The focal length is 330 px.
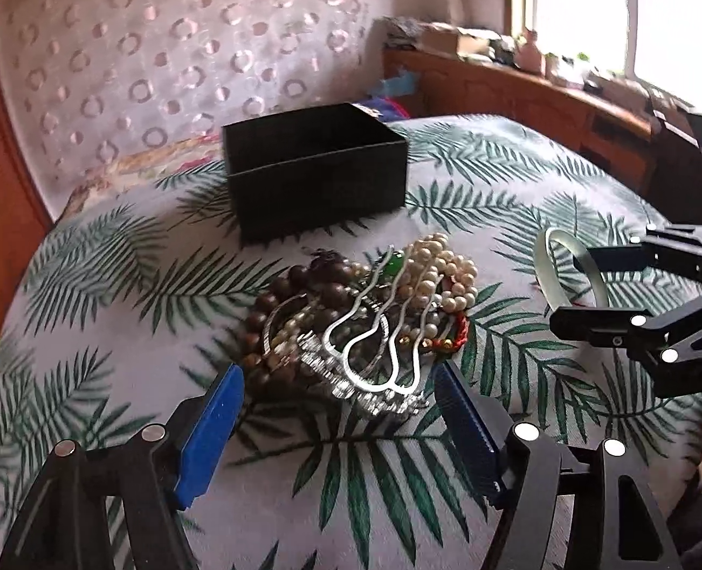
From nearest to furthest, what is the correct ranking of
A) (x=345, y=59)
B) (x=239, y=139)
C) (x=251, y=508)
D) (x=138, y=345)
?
(x=251, y=508) < (x=138, y=345) < (x=239, y=139) < (x=345, y=59)

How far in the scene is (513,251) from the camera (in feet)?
0.709

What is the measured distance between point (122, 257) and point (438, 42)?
1.949 metres

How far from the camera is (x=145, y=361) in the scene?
161mm

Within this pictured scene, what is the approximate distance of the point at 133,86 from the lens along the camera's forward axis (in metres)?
1.361

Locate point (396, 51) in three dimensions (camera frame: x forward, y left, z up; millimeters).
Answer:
(1774, -314, 1527)

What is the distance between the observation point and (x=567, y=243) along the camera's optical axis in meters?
0.179

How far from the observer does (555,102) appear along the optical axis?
40.28 inches

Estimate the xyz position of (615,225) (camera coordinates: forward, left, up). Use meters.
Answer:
(0.240, -0.255, 0.056)

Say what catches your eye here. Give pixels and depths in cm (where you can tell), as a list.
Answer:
- cluttered wooden sideboard (529, 87): 110.4 cm
- bangle (543, 258)
- silver hair comb (372, 345): 15.1 cm

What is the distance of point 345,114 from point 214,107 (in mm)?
1875

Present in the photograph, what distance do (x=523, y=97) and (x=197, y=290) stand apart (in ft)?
5.066

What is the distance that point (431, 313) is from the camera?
169 mm

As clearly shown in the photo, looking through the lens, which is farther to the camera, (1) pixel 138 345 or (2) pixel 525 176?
(2) pixel 525 176

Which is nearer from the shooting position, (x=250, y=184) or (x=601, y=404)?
(x=601, y=404)

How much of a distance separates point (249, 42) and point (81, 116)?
3.677 ft

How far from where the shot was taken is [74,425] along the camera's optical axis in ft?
0.415

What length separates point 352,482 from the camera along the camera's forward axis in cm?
12.0
